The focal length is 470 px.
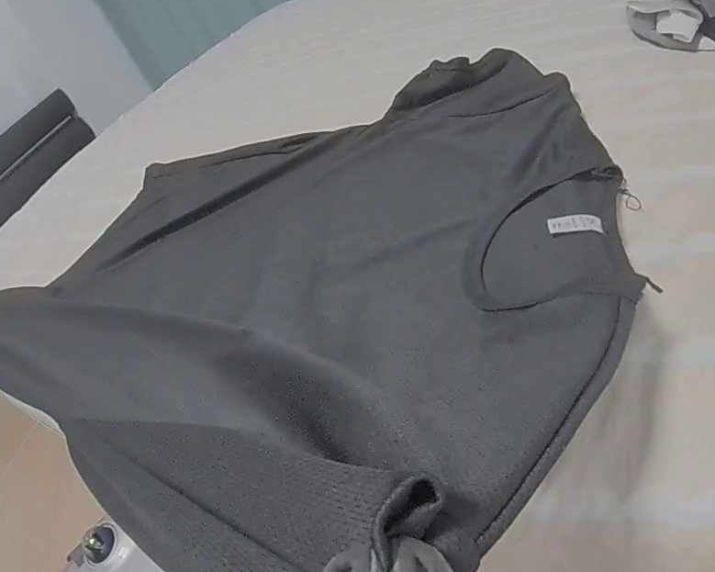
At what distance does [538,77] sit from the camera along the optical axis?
0.430 metres

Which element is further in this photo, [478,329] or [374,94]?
[374,94]

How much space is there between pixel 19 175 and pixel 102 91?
71.2cm

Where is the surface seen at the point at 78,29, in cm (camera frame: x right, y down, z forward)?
(-154.3, -141.6, 223.6)

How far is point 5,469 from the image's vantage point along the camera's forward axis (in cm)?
106.2

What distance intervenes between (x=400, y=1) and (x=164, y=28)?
196.1 cm

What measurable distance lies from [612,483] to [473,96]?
0.382 meters

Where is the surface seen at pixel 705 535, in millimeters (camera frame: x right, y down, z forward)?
(147, 105, 157)

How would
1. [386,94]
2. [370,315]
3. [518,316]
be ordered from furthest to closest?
[386,94] > [370,315] > [518,316]

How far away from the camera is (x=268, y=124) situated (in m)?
0.642

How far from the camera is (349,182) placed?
1.382 feet

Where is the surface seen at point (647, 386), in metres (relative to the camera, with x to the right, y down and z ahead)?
(0.138, 0.047, 0.201)

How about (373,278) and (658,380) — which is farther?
(373,278)

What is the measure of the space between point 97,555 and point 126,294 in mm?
287

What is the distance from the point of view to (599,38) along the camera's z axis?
472 millimetres

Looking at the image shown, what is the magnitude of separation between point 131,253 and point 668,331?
0.516 m

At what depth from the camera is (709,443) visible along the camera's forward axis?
0.171m

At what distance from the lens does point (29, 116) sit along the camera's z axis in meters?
2.090

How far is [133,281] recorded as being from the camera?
1.518ft

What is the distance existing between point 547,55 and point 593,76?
0.085 m

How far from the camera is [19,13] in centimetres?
195.4

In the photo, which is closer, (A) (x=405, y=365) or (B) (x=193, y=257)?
(A) (x=405, y=365)

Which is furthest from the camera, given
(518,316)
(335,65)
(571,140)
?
(335,65)
